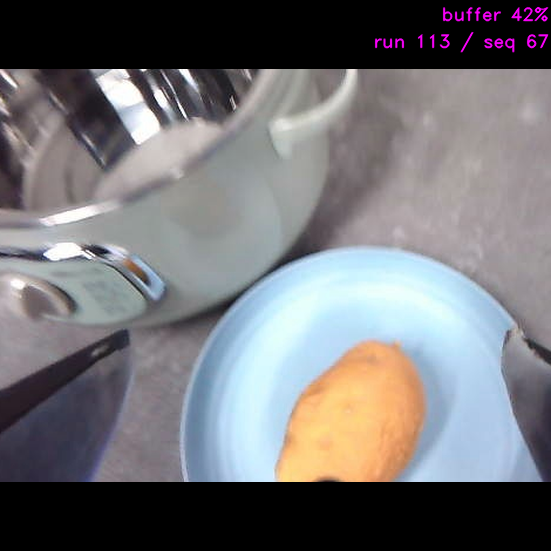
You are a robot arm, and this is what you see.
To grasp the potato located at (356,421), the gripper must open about 63 millimetres.
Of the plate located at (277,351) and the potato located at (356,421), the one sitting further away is the plate.
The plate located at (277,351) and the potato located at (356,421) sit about 95 millimetres from each other.
